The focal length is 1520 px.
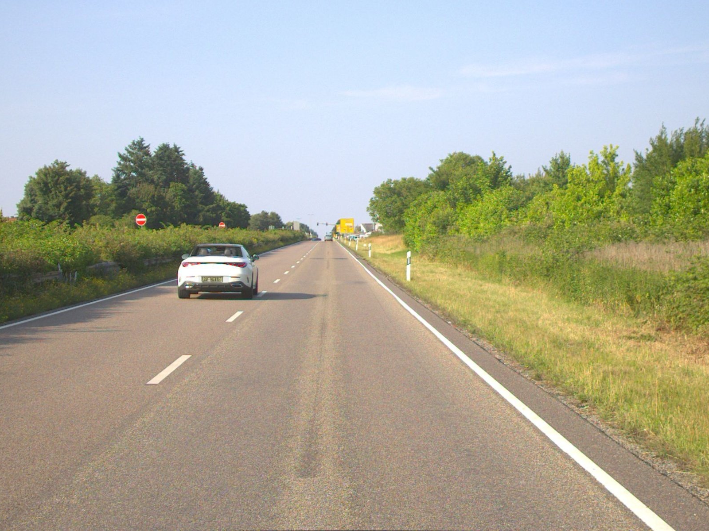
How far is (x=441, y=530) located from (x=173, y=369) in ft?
32.5

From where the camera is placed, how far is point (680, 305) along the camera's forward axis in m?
29.6

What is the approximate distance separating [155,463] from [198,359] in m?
8.82

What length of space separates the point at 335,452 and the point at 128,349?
1012 cm

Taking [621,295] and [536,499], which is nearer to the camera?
[536,499]

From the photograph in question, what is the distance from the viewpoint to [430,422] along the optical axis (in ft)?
41.9

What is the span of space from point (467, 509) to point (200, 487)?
1.73 meters

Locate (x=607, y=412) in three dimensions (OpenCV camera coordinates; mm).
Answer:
(2313, 1336, 13904)

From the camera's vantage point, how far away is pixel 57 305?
3149 cm

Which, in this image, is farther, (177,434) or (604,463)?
(177,434)

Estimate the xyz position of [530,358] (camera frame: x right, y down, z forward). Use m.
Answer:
(2.25, 1.18, 19.44)

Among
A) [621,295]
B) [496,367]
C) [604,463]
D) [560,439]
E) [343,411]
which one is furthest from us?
[621,295]

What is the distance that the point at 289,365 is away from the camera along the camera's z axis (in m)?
18.3

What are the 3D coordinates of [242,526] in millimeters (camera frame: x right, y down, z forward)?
(-602, 1393, 8141)

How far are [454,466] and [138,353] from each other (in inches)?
400

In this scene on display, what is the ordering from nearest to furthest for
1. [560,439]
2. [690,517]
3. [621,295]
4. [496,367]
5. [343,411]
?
1. [690,517]
2. [560,439]
3. [343,411]
4. [496,367]
5. [621,295]

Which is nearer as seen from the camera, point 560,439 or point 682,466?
point 682,466

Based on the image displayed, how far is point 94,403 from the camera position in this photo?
14090 mm

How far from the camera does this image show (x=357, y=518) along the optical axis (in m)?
8.38

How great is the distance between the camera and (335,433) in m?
12.0

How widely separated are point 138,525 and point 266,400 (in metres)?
6.41

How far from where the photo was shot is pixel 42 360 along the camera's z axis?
61.0 feet

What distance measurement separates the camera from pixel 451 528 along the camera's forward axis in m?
8.09
